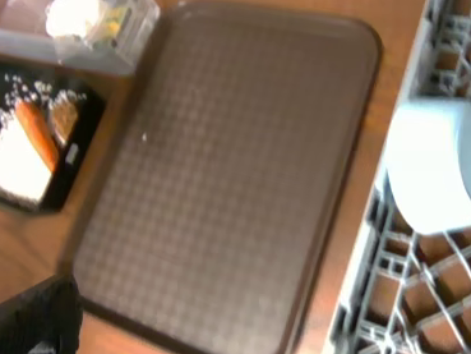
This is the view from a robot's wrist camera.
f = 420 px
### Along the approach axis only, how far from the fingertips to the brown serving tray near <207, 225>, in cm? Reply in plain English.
The remaining forward travel before the fingers are even with the brown serving tray near <207, 225> is 31.9 cm.

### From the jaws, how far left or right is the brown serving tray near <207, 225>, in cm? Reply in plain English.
Measured sideways from the fingers, the position of the brown serving tray near <207, 225> is 10.2 cm to the left.

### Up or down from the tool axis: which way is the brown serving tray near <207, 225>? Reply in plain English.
For pointing at the brown serving tray near <207, 225>, the required vertical shift in the end effector's frame is down.

